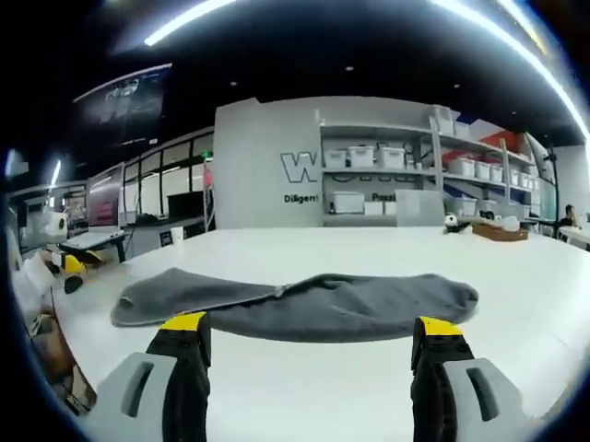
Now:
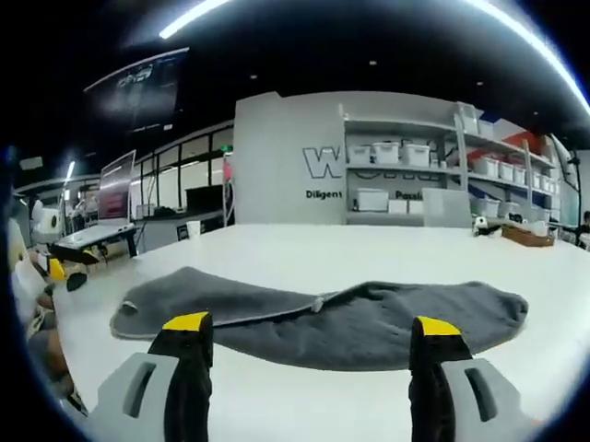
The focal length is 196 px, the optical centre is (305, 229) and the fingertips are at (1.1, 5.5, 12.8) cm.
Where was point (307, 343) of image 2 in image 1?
[275, 322]
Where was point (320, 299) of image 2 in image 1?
[280, 287]
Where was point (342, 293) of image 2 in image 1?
[301, 283]
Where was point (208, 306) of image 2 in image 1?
[194, 296]
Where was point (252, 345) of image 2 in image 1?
[229, 325]
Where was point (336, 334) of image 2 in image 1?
[295, 315]
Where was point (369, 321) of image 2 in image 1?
[323, 305]
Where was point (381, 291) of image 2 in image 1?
[336, 282]
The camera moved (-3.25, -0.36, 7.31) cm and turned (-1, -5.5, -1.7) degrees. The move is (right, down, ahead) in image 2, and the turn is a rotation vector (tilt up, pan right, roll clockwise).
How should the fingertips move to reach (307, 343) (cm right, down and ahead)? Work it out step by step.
Match in image 1: (275, 322)
Lens distortion: too large to triangulate
Estimated depth ≈ 21.0 cm
Right of the camera ≈ 0.2 cm
Down from the camera ≈ 14.1 cm
Offset = (right, down, depth) - fingertips = (0.2, 14.1, 21.0) - (1.1, 5.5, 12.8) = (-0.9, 8.6, 8.2) cm
Between the fingers? no
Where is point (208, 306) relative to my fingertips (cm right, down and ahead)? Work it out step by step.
Match in image 1: (194, 296)
Lens distortion: too large to triangulate
Estimated depth ≈ 28.5 cm
Right of the camera ≈ -16.5 cm
Down from the camera ≈ 13.2 cm
Offset = (right, down, depth) - fingertips = (-16.5, 13.2, 28.5) - (1.1, 5.5, 12.8) = (-17.6, 7.7, 15.7) cm
Between the fingers? no
